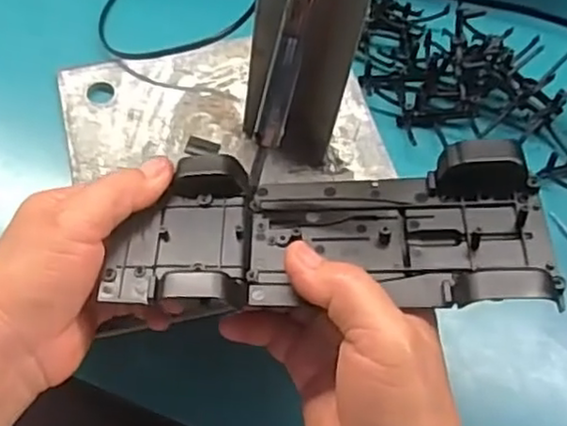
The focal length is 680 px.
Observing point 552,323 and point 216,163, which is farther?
point 552,323

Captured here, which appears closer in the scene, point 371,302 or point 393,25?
point 371,302

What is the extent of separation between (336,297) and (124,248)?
3.99 inches

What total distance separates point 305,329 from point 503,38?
0.247 metres

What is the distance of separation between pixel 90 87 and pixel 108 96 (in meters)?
0.014

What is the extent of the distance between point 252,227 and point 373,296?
7.1 centimetres

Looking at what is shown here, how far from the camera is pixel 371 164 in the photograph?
0.429 meters

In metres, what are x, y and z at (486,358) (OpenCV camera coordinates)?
(0.110, 0.080, 0.386)

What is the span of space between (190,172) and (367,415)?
0.451ft

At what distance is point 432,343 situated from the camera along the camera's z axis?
0.925 ft

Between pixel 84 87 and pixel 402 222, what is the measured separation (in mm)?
241

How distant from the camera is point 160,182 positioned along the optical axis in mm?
320

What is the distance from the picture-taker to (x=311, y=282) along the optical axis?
28.4 centimetres

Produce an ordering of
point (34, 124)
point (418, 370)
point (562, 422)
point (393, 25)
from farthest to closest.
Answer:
point (393, 25) → point (34, 124) → point (562, 422) → point (418, 370)

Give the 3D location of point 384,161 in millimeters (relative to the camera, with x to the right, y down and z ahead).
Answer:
(62, -32, 430)

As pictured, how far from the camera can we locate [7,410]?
0.284 metres

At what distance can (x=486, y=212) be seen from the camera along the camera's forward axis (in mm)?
316

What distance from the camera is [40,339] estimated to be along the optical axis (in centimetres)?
28.2

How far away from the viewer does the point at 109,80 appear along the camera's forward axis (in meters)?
0.446

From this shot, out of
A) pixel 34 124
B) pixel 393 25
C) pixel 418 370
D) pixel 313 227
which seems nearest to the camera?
pixel 418 370

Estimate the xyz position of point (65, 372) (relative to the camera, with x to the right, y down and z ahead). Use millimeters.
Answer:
(-99, 73, 298)

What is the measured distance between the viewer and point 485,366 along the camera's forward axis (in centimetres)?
38.4

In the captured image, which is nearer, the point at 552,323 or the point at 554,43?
the point at 552,323
